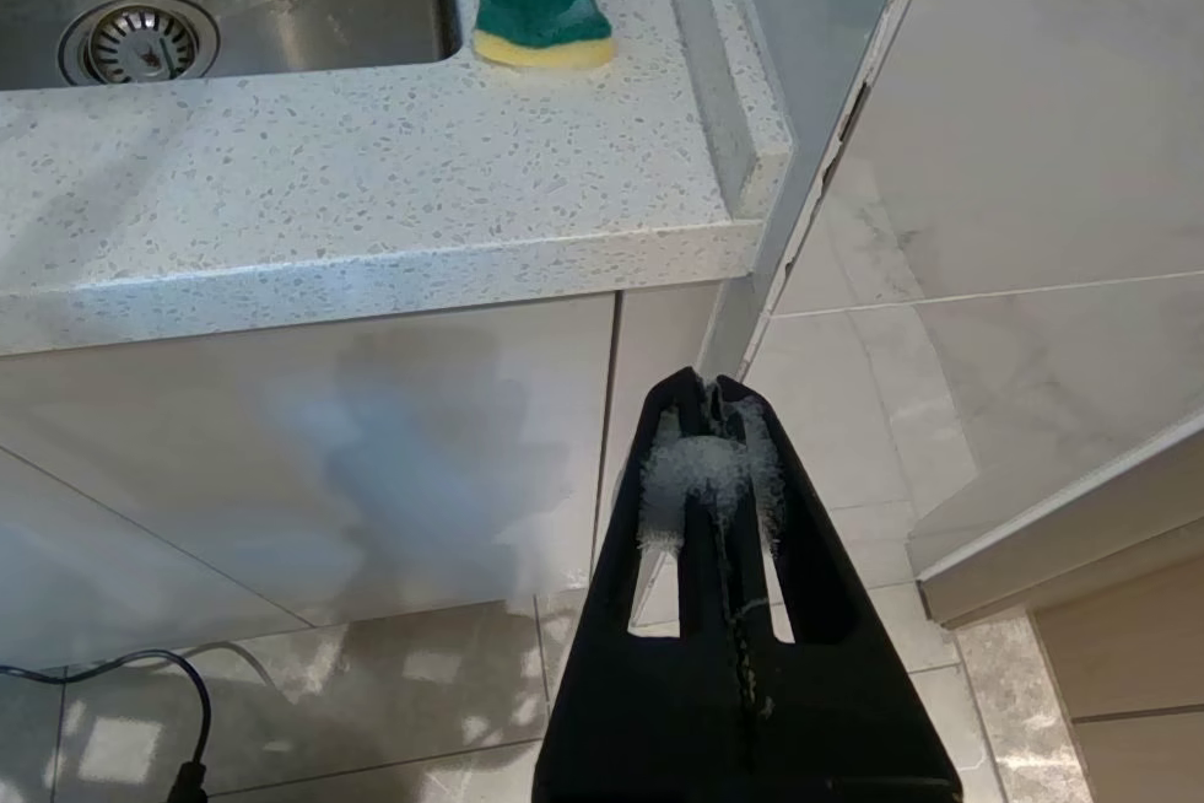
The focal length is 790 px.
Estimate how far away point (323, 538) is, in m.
0.619
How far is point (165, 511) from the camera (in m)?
0.517
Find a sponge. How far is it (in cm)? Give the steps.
Position in the image: (544, 30)
Opposite edges: (475, 28), (610, 28)
Span in the image = 610 - 475 = 135 px
Physical span ≈ 5.4 cm
Depth = focal length × physical span / span in the image = 790 × 5.4 / 135 = 31.6 cm
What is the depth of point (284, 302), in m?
0.297
